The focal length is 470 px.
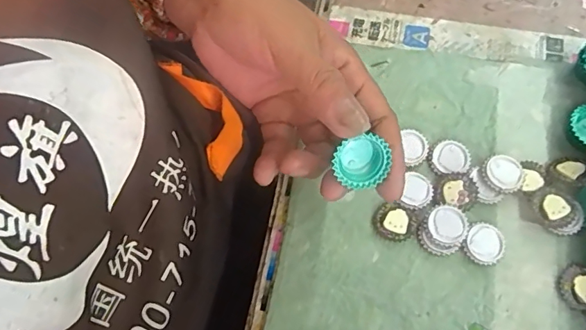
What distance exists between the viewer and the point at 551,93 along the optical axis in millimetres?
343

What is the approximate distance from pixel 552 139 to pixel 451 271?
0.122 metres

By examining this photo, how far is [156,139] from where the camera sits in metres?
0.285

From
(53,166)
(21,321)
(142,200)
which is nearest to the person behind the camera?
(21,321)

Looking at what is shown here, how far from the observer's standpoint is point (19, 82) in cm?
22.2

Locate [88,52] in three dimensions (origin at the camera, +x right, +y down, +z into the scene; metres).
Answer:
(-0.109, -0.060, 0.254)

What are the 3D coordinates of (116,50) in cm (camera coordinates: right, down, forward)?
(-9.7, -6.3, 26.3)

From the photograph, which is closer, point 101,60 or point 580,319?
point 101,60

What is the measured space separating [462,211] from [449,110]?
0.078 metres

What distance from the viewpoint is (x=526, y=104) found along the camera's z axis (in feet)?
1.125

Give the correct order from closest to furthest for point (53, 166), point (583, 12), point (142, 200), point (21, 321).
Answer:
point (21, 321) < point (53, 166) < point (142, 200) < point (583, 12)

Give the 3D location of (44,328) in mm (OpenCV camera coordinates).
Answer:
(-118, 77, 229)

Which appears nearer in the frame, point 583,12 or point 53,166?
point 53,166

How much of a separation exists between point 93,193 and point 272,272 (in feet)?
0.407

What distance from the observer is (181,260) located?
0.977ft

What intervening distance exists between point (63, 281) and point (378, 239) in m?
0.189

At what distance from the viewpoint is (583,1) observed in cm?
37.0

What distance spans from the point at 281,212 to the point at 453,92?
0.512ft

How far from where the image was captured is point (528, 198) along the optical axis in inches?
12.34

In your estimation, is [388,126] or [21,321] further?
[388,126]

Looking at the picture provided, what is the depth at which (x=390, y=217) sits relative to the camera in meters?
0.315

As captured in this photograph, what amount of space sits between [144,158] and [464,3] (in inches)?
10.87

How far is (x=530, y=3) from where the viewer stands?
14.70 inches
